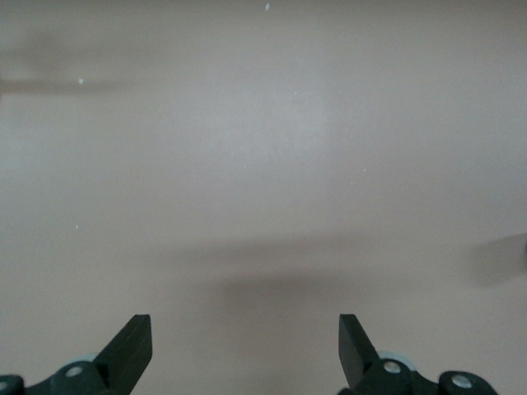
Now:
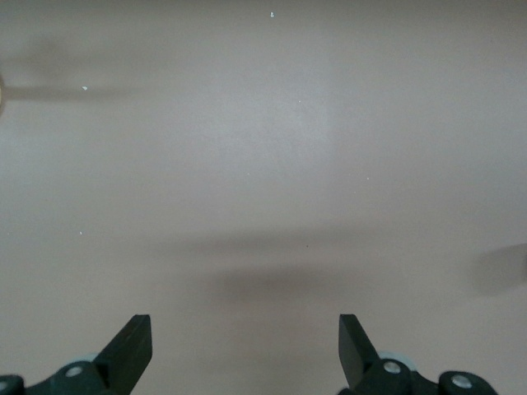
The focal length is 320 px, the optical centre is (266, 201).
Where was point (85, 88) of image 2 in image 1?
[81, 81]
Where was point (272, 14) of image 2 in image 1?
[267, 5]
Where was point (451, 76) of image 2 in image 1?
[446, 66]
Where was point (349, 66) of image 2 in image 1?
[344, 57]
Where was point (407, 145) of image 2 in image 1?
[403, 136]
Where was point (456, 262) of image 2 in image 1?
[454, 253]
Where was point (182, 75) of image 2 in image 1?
[178, 67]
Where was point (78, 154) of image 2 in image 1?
[74, 147]
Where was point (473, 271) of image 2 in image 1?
[472, 262]
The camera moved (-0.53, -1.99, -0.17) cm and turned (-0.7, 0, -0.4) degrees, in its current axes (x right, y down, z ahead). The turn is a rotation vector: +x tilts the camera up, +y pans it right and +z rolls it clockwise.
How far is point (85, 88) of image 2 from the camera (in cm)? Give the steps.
In image 1: (81, 81)
Lens distortion: small
With the camera's turn undone = (81, 81) rotated by (0.7, 0, 0.4) degrees = (81, 75)
Disparity in y = 75 − 88 = -13 px
Pixels from centre = 75 − 201 = -126 px
Depth = (focal length × move down − pixels from centre × move ahead) ÷ disparity = (320 × (-1.99) − (-126) × (-0.17)) ÷ (-13) = (-636.8 − 21.42) ÷ (-13) = -658.22 ÷ (-13) = 50.6 cm
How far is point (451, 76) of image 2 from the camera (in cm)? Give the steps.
In image 1: (446, 66)
Lens distortion: small
With the camera's turn undone = (446, 66) rotated by (0.7, 0, 0.4) degrees = (448, 63)
Disparity in y = 63 − 76 = -13 px
Pixels from centre = 63 − 201 = -138 px
Depth = (focal length × move down − pixels from centre × move ahead) ÷ disparity = (320 × (-1.99) − (-138) × (-0.17)) ÷ (-13) = (-636.8 − 23.46) ÷ (-13) = -660.26 ÷ (-13) = 50.8 cm
